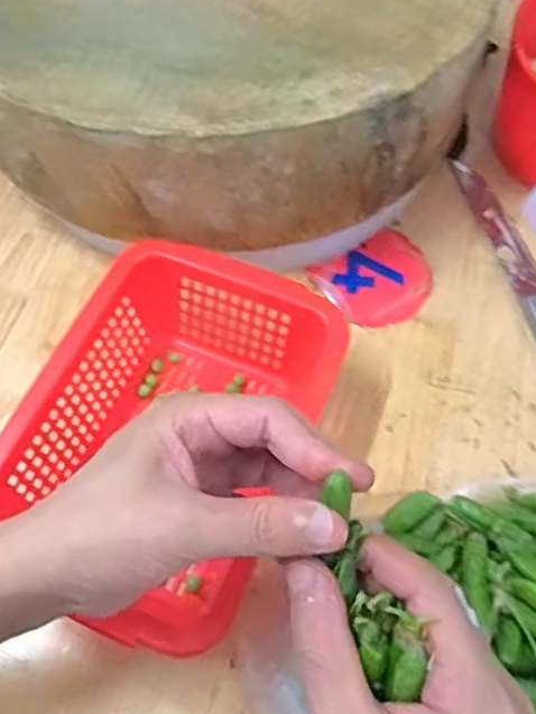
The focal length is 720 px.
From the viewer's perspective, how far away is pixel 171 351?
0.51m

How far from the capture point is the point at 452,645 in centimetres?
26.0

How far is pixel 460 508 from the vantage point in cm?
42.6

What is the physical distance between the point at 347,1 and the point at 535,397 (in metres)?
0.30

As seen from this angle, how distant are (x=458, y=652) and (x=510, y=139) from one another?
461 mm

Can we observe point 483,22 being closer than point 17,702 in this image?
No

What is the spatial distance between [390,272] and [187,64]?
0.22 m

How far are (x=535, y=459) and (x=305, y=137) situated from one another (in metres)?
0.26

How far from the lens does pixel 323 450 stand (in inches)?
11.09

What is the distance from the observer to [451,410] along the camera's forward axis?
19.73 inches

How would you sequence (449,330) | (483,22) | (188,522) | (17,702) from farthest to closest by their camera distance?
1. (449,330)
2. (483,22)
3. (17,702)
4. (188,522)

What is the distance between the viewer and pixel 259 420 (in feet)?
0.96

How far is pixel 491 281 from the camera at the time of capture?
1.812 ft

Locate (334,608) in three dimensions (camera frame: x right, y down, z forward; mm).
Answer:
(25, 95, 279)

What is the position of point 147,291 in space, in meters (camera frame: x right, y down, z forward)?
(-0.081, -0.044, 0.475)

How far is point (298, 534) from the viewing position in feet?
0.90

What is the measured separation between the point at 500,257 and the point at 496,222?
0.03 metres

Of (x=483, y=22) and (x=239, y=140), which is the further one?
(x=483, y=22)

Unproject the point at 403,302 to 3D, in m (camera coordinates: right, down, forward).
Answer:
(0.101, -0.042, 0.545)

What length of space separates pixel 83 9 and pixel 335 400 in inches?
12.85

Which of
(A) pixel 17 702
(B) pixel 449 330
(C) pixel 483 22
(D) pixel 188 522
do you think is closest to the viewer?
(D) pixel 188 522

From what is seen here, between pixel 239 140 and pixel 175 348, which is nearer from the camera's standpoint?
pixel 239 140

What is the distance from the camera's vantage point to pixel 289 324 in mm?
466
